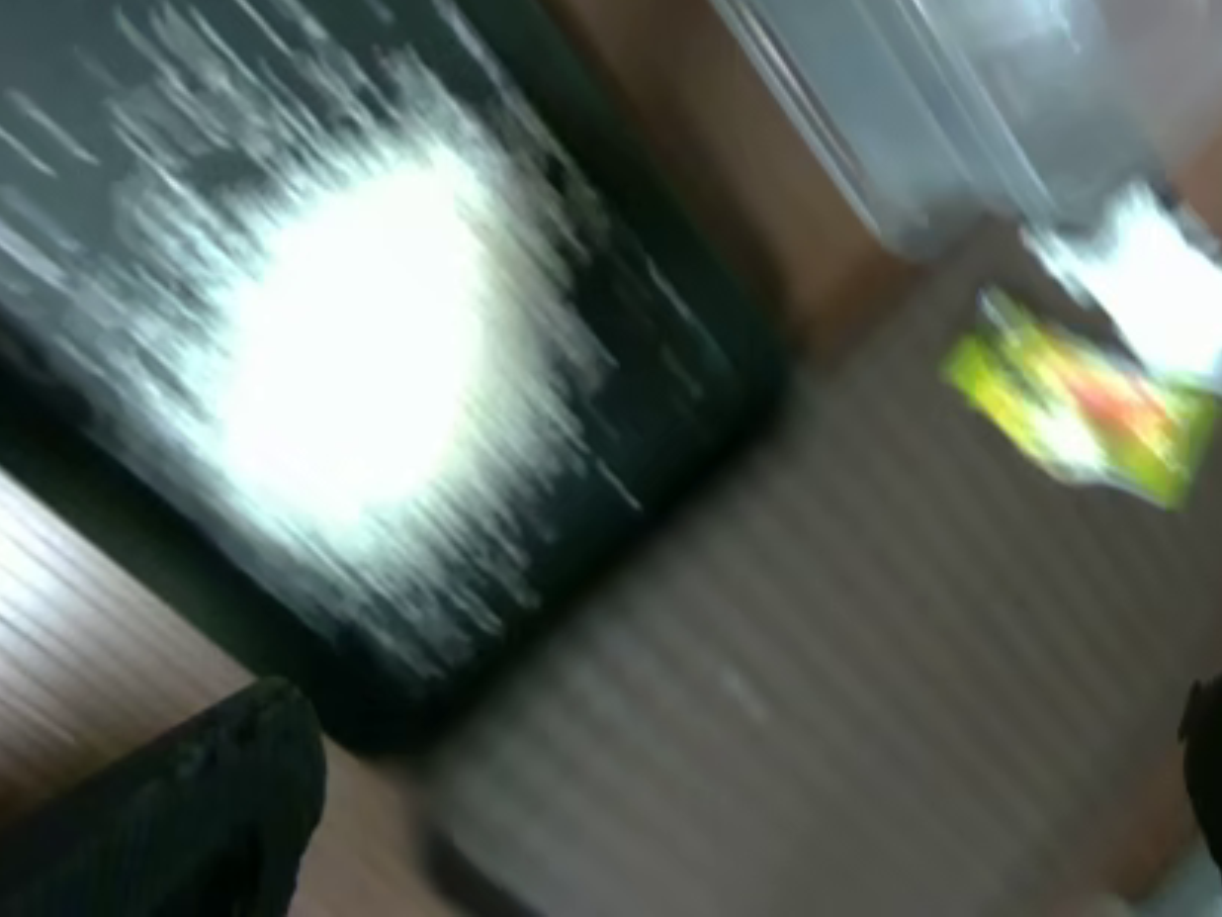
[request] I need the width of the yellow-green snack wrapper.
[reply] 59 mm.
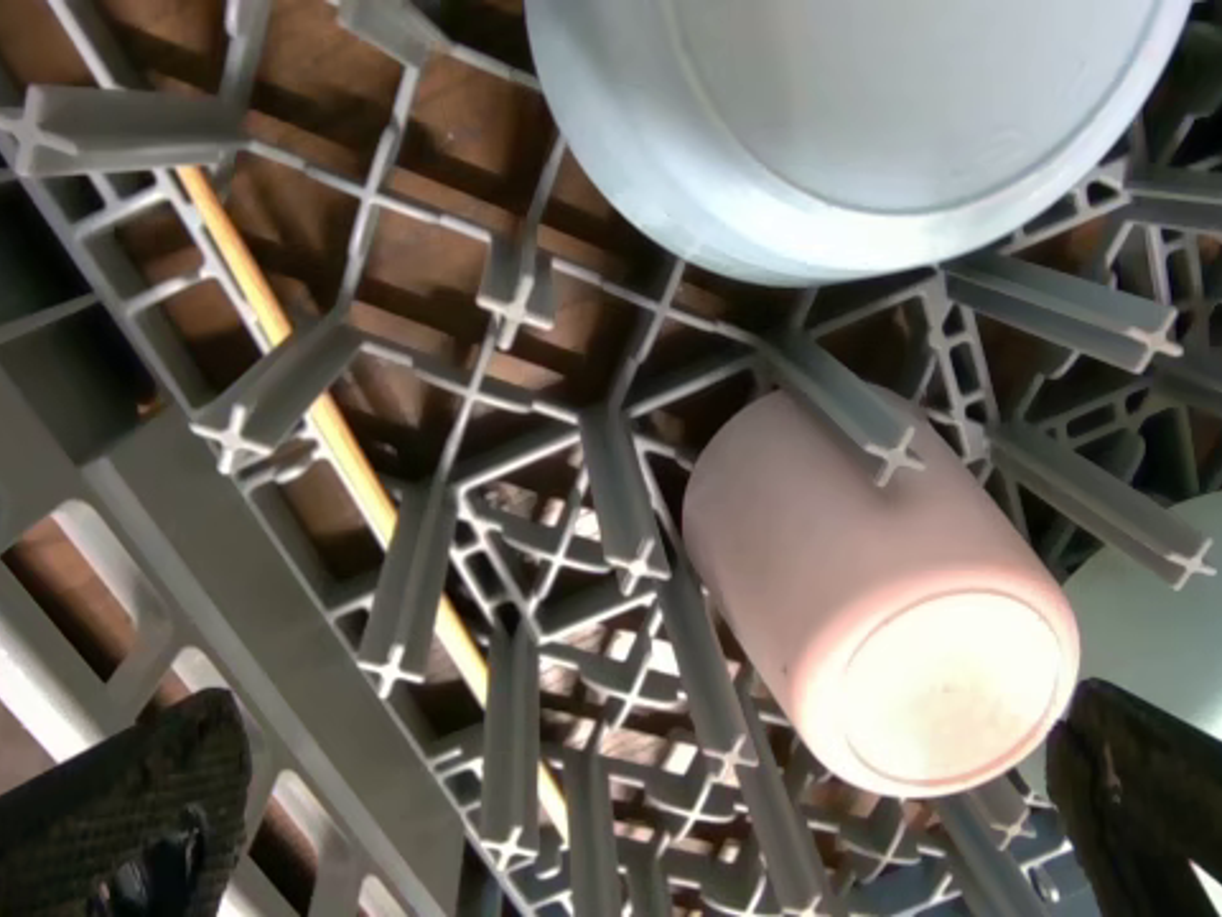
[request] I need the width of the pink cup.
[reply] 59 mm.
